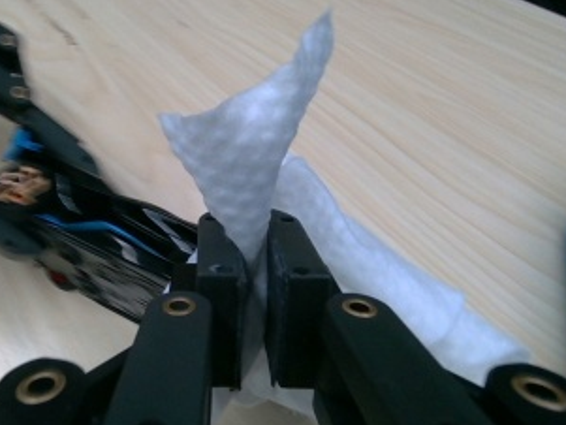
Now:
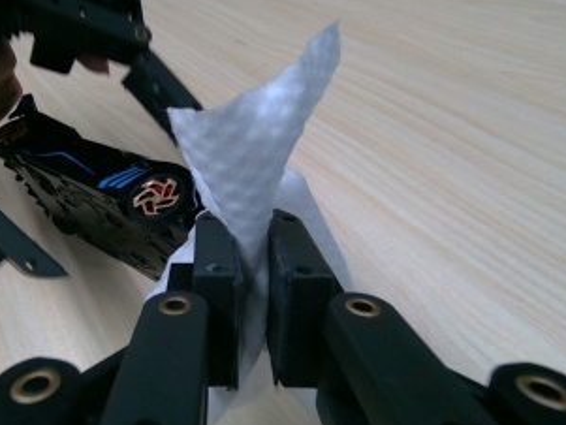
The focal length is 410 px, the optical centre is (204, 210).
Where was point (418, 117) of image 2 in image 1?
[348, 129]
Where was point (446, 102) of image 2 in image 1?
[374, 118]
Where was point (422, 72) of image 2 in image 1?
[355, 84]
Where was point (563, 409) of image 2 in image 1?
on the gripper
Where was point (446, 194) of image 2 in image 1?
[366, 209]
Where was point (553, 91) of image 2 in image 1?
[462, 120]
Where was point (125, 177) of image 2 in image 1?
moved
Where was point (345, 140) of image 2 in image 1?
hidden
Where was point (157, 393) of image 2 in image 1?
on the gripper
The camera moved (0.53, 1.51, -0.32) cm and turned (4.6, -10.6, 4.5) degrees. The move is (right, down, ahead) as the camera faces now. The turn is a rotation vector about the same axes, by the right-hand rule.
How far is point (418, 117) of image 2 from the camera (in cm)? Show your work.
Match in image 1: (348, 129)
Lens distortion: small
Corrected for the turn = (348, 129) rotated by (-4.6, 10.6, -4.5) degrees = (431, 142)
Parallax in y = 142 - 117 = 25 px
Pixels from centre = 142 - 210 = -68 px
Depth = (focal length · move down - pixels from centre · move ahead) / parallax = (410 · 1.51 - (-68) · (-0.32)) / 25 = (619.1 - 21.76) / 25 = 597.34 / 25 = 23.9 cm
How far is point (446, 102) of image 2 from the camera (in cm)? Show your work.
Match in image 1: (374, 118)
Lens distortion: small
Corrected for the turn = (374, 118) rotated by (-4.6, 10.6, -4.5) degrees = (460, 128)
Parallax in y = 128 - 102 = 26 px
Pixels from centre = 128 - 210 = -82 px
Depth = (focal length · move down - pixels from centre · move ahead) / parallax = (410 · 1.51 - (-82) · (-0.32)) / 26 = (619.1 - 26.24) / 26 = 592.86 / 26 = 22.8 cm
